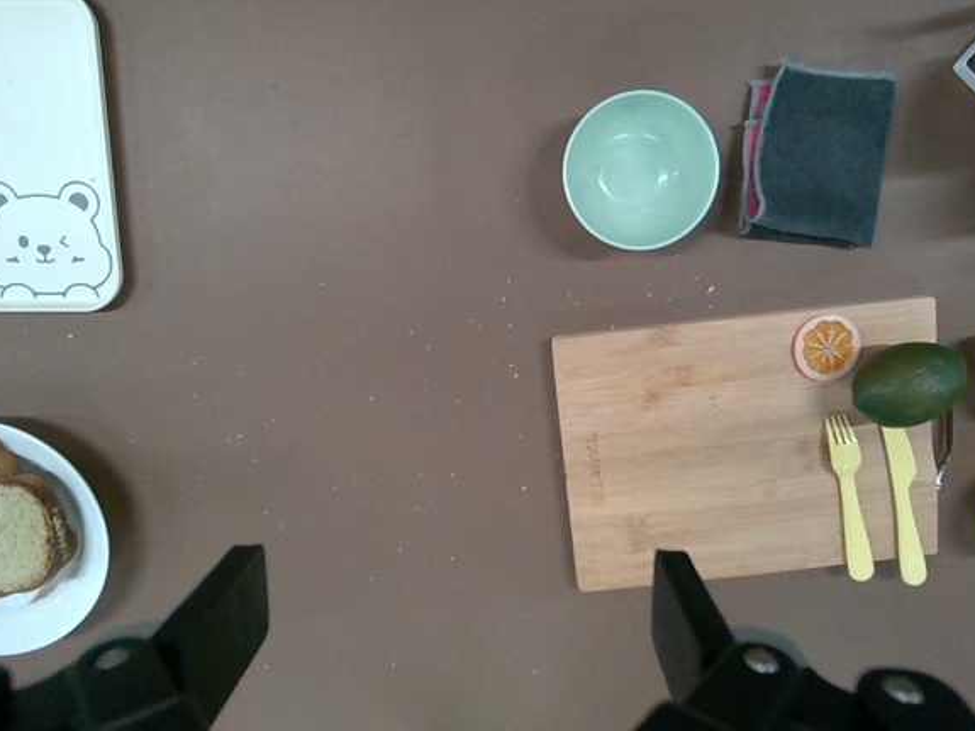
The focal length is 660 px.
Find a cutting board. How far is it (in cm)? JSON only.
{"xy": [696, 451], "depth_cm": 57.9}
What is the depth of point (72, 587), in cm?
59.4
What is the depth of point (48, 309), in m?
0.58
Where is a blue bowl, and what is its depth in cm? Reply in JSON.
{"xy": [643, 155], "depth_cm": 53.8}
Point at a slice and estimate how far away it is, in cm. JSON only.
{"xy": [828, 345], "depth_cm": 55.9}
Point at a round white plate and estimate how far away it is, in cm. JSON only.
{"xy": [14, 624], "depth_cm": 60.6}
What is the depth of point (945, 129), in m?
0.55
